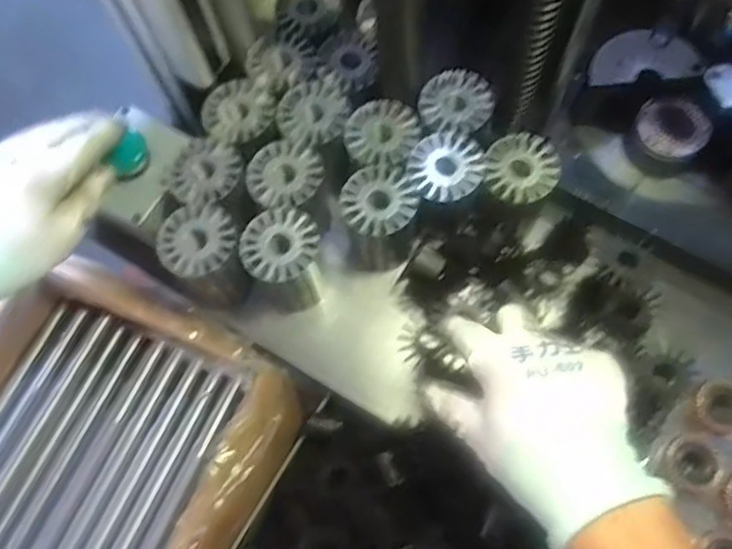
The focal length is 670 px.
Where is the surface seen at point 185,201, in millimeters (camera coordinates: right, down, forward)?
(-127, -52, 474)

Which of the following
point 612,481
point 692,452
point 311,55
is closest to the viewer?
point 612,481

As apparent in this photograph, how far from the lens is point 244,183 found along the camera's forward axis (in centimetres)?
47.9

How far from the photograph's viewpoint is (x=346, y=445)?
491 mm

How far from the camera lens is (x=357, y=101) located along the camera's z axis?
19.44 inches

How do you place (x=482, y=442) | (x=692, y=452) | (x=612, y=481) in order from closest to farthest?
(x=612, y=481), (x=482, y=442), (x=692, y=452)

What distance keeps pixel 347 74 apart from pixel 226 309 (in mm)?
202

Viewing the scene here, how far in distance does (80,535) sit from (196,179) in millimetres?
271

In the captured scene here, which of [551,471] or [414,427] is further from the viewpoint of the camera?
[414,427]

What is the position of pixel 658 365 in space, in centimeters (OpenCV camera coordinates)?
(21.3, 6.6, 48.0)

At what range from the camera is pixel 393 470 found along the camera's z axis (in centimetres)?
48.1

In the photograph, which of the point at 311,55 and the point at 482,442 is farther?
the point at 311,55

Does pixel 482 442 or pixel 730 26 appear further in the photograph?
pixel 730 26

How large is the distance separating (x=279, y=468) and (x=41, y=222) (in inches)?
9.91

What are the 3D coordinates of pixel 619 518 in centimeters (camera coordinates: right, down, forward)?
(11.9, 11.4, 30.8)

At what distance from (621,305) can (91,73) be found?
5.578ft

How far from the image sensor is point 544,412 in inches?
13.38

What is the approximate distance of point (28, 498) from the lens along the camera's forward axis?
506 mm

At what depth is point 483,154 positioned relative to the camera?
1.561 feet

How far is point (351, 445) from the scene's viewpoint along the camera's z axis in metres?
0.490

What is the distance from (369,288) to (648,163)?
24.1 centimetres

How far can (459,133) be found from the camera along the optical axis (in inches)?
19.06

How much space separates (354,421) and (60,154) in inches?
10.57
